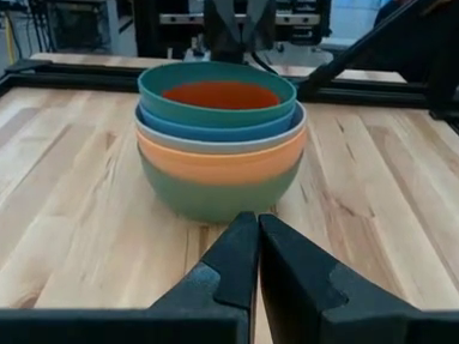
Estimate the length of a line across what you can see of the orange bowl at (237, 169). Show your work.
Actual span ≈ 14.1 cm
Opposite edges: (147, 157), (300, 155)
Span in pixels = √((300 - 147)² + (157 - 155)²) = 153 px
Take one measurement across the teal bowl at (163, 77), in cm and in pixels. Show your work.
Actual span ≈ 14.3 cm
Opposite edges: (142, 95), (296, 95)
Span in pixels = 296 - 142 = 154 px
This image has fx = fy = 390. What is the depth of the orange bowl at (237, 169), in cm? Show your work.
Depth = focal length · actual span / span in pixels = 390 · 14.1 / 153 = 35.9 cm
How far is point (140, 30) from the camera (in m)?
0.95
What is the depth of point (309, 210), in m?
0.42
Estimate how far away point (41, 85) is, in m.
0.67
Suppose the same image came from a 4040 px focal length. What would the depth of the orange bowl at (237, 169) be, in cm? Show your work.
Depth = focal length · actual span / span in pixels = 4040 · 14.1 / 153 = 372.3 cm
